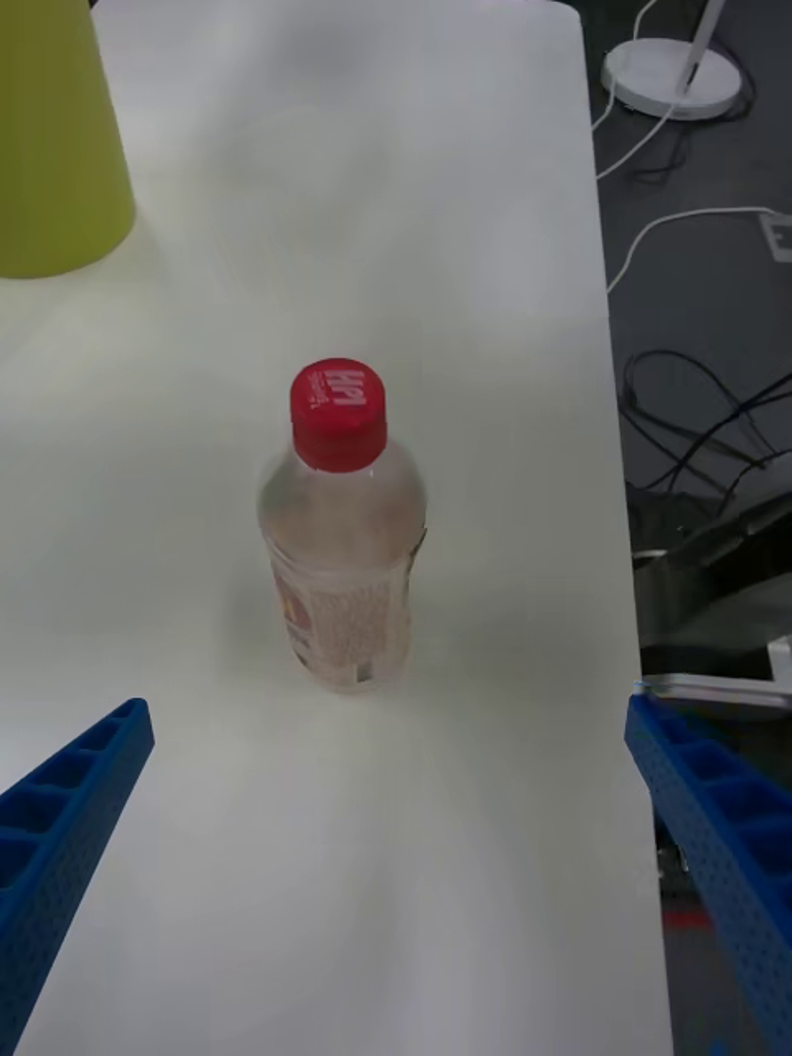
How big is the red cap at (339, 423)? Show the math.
Actual size ≈ 3.6 cm
Edge pixels: (339, 358), (339, 471)
Apparent size = 471 - 358 = 113 px
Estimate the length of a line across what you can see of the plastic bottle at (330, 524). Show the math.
Actual size ≈ 6.2 cm
Edge pixels: (261, 524), (424, 524)
Apparent size = 424 - 261 = 163 px
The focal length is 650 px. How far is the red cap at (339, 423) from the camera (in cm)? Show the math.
Depth = focal length * actual size / apparent size = 650 * 3.6 / 113 = 20.7 cm
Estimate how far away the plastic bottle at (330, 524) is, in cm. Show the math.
Depth = focal length * actual size / apparent size = 650 * 6.2 / 163 = 24.7 cm
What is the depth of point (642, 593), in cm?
83.0
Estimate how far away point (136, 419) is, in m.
0.462
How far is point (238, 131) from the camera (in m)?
0.658
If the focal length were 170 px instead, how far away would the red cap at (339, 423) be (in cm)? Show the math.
Depth = focal length * actual size / apparent size = 170 * 3.6 / 113 = 5.4 cm
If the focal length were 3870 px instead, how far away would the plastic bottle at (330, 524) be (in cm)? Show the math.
Depth = focal length * actual size / apparent size = 3870 * 6.2 / 163 = 147.2 cm
